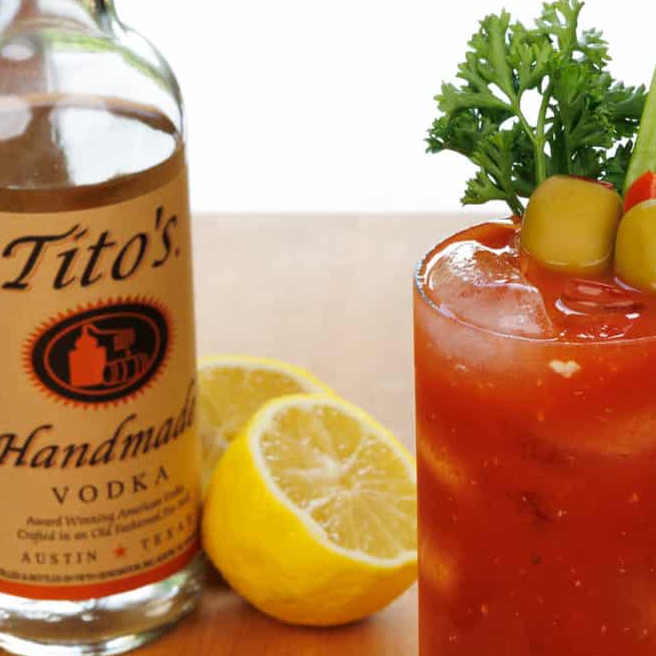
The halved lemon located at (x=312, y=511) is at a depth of 74 cm.
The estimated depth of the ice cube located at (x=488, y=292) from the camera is 57 cm.
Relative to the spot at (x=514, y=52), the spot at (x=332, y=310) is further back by 30 cm.
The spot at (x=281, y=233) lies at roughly 92 cm from the camera.
